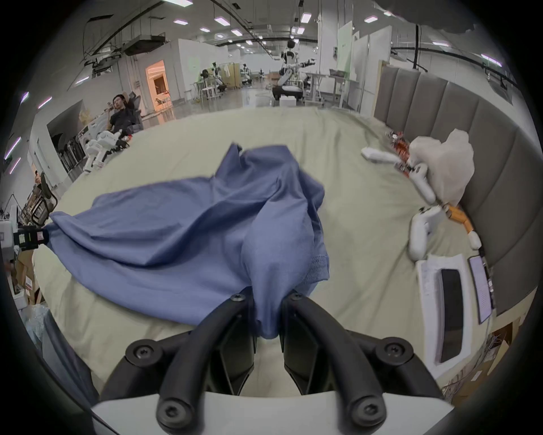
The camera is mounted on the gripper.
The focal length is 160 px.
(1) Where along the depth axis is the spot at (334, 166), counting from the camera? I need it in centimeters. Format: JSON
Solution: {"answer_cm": 34.2}
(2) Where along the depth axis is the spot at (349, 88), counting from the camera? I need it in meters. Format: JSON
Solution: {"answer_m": 2.623}
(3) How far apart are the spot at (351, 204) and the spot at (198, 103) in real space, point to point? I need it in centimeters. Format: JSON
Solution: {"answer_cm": 562.7}
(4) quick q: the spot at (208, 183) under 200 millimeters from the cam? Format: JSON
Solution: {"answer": false}
